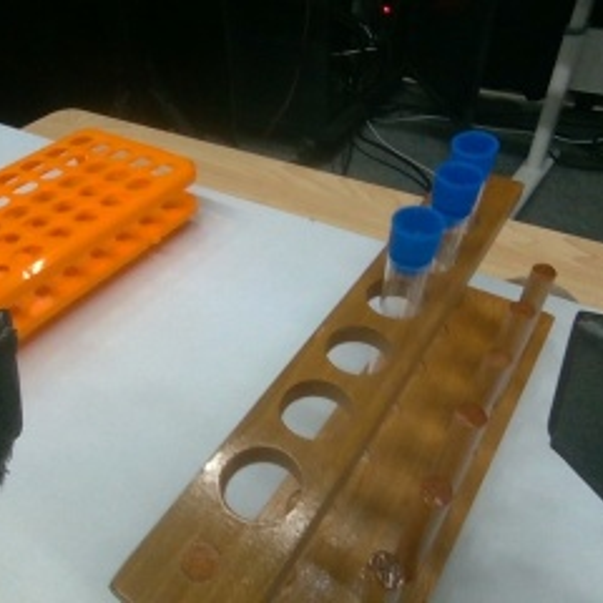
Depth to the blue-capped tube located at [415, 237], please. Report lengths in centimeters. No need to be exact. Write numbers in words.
seventeen centimetres
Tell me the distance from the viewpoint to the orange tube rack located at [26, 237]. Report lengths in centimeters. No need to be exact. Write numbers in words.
thirty-three centimetres
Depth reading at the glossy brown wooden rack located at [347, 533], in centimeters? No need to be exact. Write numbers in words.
twenty-one centimetres
